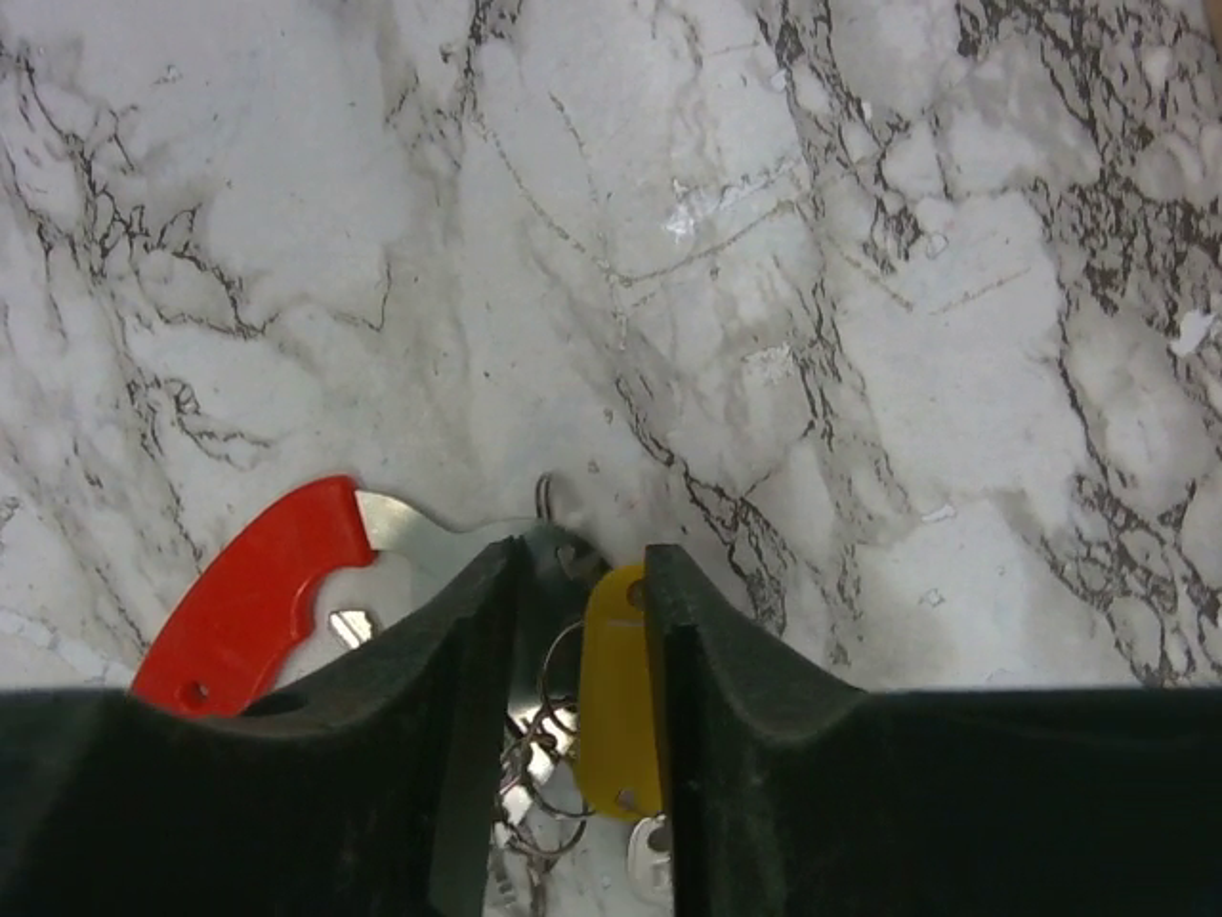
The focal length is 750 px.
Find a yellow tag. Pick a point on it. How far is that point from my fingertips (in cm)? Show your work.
Where the fingertips would meet: at (580, 554), depth ≈ 14.9 cm
Yellow tag: at (617, 746), depth ≈ 14.5 cm
Ahead = object depth − fingertip depth = 14.5 − 14.9 = -0.4 cm
Right of the fingertips ≈ 0.7 cm
Down from the fingertips ≈ 3.6 cm
Distance = √(ahead² + right² + down²) = √((-0.4)² + 0.7² + 3.6²) = 3.7 cm
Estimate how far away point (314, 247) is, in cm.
15.6
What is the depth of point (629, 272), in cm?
15.0
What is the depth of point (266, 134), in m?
0.155
